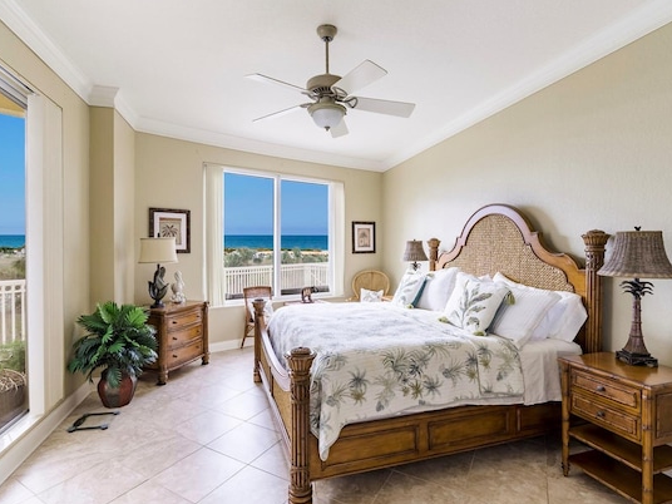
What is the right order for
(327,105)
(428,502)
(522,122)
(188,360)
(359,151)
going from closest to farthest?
(428,502) < (327,105) < (522,122) < (188,360) < (359,151)

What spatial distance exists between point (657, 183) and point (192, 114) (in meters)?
4.13

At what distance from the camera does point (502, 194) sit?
3596mm

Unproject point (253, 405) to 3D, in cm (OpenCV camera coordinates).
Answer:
(-74, 139, 320)

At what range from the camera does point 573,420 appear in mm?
2505

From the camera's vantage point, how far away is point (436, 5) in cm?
222

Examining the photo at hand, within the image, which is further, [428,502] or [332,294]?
[332,294]

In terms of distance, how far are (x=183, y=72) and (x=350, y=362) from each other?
2.74m

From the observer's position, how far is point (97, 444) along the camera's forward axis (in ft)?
8.18

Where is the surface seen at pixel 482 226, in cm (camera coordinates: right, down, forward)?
(150, -26, 375)

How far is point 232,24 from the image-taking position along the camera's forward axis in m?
2.38

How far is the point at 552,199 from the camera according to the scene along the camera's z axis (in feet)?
10.1

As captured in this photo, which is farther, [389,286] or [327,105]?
[389,286]

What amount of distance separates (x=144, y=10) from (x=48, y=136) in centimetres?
124

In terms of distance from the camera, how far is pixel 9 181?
7.90 feet

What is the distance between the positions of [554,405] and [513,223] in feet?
5.10

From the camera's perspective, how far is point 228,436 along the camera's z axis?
2.66 meters

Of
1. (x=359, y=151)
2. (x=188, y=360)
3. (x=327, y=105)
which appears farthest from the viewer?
(x=359, y=151)

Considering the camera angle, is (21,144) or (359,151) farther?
(359,151)

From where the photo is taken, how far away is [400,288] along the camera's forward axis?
3.99 metres

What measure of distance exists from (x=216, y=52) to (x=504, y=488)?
352 cm

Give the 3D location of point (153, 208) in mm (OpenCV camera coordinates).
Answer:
(-2205, -520, 4254)

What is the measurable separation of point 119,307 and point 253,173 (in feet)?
8.23
